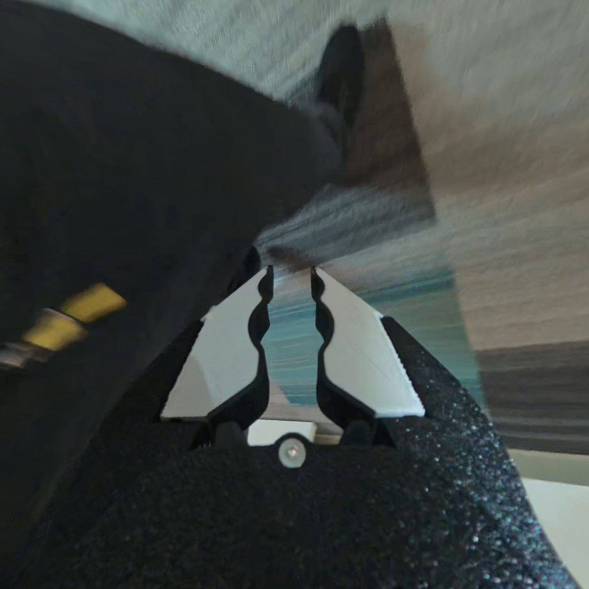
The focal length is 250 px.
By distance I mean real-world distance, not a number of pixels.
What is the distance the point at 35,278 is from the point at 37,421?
73 mm

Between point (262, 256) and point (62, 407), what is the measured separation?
2.649 feet

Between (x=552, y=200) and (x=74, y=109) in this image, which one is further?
(x=552, y=200)

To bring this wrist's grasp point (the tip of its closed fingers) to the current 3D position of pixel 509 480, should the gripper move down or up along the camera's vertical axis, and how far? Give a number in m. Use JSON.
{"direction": "down", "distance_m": 0.053}

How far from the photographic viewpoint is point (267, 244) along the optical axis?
0.879 meters

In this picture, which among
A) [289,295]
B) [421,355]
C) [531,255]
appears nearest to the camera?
[421,355]

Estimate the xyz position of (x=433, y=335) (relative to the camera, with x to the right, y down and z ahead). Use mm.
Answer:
(482, 141, 858)

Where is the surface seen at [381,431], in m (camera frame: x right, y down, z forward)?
(0.022, 0.035, 0.063)

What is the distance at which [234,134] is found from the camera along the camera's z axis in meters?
0.219

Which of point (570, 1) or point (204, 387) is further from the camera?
point (570, 1)

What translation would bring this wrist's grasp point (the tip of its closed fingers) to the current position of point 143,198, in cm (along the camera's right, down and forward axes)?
(-9.6, -4.8, 0.5)

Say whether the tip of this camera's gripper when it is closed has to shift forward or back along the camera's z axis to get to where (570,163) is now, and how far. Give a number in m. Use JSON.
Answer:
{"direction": "forward", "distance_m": 0.365}

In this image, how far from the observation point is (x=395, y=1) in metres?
0.471

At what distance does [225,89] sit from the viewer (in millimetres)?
212

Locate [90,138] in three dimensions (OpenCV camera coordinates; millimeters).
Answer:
(-111, -85, 135)

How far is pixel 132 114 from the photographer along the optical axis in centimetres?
15.1

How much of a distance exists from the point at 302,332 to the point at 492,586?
104.3cm

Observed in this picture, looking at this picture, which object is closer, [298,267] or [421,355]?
[421,355]

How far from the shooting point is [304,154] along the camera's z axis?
34.4 centimetres

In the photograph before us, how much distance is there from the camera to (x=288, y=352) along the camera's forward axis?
1.179 meters

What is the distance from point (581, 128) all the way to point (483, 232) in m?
0.238

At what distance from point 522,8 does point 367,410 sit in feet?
2.456

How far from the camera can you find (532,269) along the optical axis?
2.117 ft

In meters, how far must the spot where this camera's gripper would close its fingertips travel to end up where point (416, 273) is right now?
0.713

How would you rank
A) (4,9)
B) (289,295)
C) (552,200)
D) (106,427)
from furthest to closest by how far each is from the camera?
1. (289,295)
2. (552,200)
3. (4,9)
4. (106,427)

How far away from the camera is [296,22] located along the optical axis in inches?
21.00

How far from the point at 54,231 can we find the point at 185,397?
125 mm
